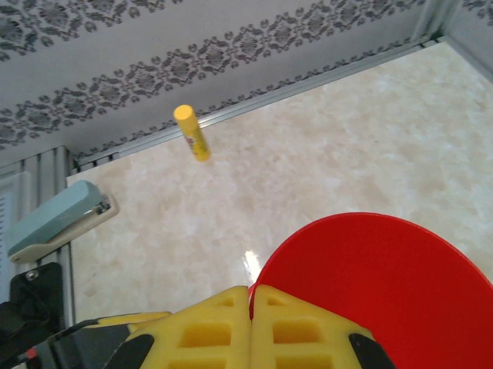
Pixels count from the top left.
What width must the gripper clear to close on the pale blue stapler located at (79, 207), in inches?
About 2.6in.
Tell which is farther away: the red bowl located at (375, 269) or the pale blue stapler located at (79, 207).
The pale blue stapler.
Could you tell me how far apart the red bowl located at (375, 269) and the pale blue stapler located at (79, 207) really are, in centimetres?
About 40.2cm.
